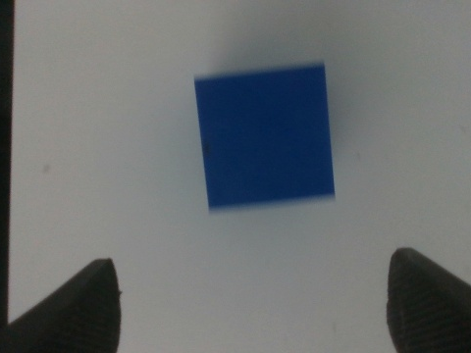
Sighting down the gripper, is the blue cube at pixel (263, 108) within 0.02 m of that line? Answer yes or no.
No.
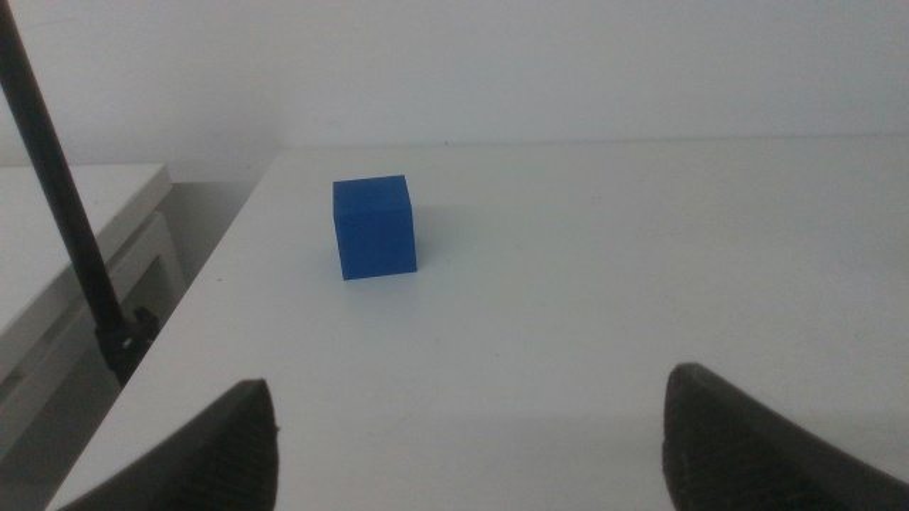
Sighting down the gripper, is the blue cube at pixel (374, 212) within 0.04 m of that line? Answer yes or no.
No.
